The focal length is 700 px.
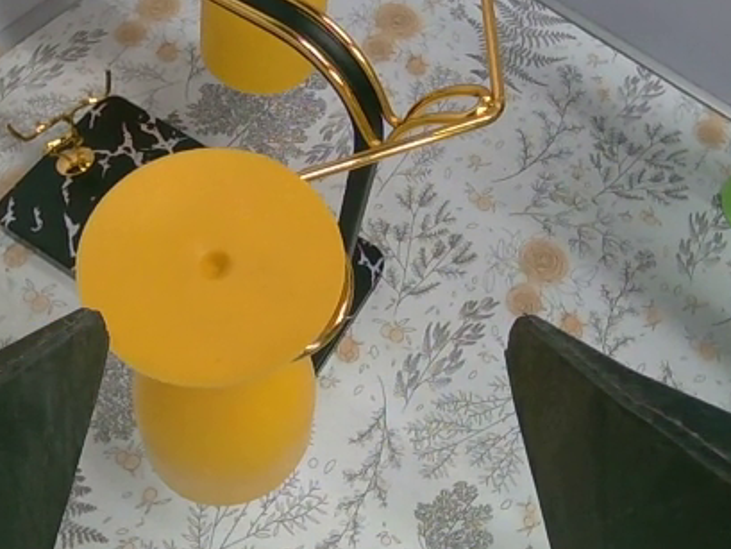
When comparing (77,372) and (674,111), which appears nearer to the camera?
(77,372)

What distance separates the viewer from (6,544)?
102 millimetres

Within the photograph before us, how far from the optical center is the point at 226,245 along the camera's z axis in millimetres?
196

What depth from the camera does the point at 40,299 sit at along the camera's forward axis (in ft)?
1.585

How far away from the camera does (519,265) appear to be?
55.7 cm

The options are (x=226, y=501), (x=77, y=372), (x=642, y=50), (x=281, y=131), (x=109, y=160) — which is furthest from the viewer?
(x=642, y=50)

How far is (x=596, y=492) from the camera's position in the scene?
0.108 meters

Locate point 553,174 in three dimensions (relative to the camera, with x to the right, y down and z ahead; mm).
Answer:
(159, -86, 599)

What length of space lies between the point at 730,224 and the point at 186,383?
56.1 centimetres

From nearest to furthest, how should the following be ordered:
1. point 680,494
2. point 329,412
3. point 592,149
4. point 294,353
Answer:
point 680,494, point 294,353, point 329,412, point 592,149

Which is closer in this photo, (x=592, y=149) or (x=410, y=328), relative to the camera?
(x=410, y=328)

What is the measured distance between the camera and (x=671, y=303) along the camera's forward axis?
56.5 centimetres

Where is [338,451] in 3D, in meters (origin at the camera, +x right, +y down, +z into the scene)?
(-0.019, 0.119, 0.475)

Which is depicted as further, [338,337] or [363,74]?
[338,337]

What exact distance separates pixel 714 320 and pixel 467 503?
9.94 inches

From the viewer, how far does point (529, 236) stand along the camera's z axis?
22.43 inches

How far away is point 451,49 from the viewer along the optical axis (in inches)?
25.24

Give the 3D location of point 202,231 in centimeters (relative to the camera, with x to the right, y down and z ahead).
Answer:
(-4.7, -1.2, 19.7)

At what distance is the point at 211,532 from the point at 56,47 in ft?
1.378

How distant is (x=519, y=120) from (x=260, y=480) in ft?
1.413

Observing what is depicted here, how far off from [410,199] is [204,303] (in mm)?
394

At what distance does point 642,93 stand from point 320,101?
11.89 inches

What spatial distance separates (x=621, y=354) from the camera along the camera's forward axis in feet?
1.768
